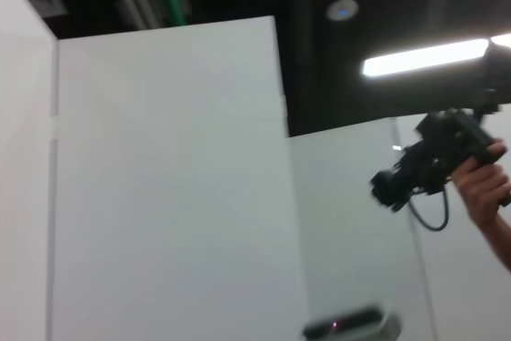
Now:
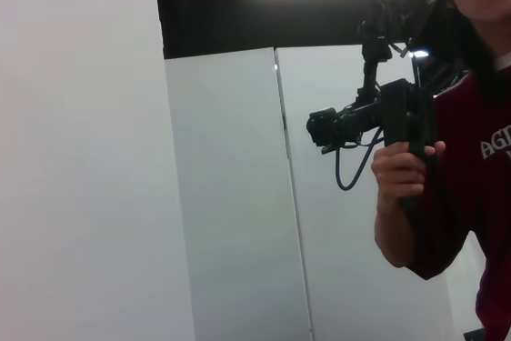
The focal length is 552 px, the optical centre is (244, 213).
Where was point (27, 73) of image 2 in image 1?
[170, 146]
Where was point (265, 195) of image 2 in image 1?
[392, 258]
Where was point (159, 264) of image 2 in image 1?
[286, 310]
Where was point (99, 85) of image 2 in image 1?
[229, 152]
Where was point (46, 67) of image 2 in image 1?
[186, 141]
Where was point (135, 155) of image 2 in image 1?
[262, 210]
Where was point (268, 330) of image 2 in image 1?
out of view
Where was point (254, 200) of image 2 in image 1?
[380, 264]
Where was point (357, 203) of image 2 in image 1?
[494, 264]
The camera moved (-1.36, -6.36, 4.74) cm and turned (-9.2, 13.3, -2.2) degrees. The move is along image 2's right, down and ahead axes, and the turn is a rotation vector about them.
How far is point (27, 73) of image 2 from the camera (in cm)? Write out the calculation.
Match in image 1: (170, 146)
Lens distortion: small
Without the rotation = (170, 146) rotated by (9.2, -13.3, 2.2) degrees = (32, 40)
Parallax in y = 40 − 73 = -33 px
Pixels from centre = 40 − 213 = -173 px
Depth = (focal length × move down − pixels from centre × move ahead) / parallax = (552 × (-6.36) − (-173) × 4.74) / (-33) = (-3510.72 − (-820.02)) / (-33) = -2690.7 / (-33) = 81.5 cm
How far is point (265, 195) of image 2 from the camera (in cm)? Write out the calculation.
Match in image 1: (392, 258)
Lens distortion: small
Without the rotation = (392, 258) rotated by (9.2, -13.3, 2.2) degrees = (260, 172)
Parallax in y = 172 − 195 = -23 px
Pixels from centre = 172 − 213 = -41 px
Depth = (focal length × move down − pixels from centre × move ahead) / parallax = (552 × (-6.36) − (-41) × 4.74) / (-23) = (-3510.72 − (-194.34)) / (-23) = -3316.38 / (-23) = 144.2 cm
